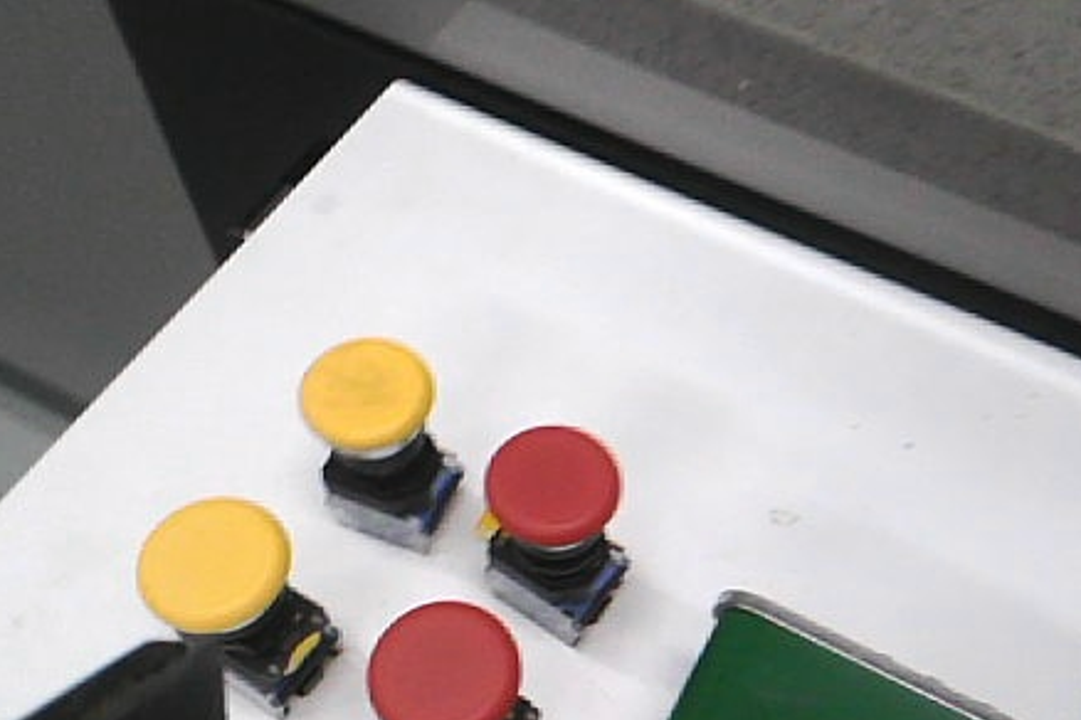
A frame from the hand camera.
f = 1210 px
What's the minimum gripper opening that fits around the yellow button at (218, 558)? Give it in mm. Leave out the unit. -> 38
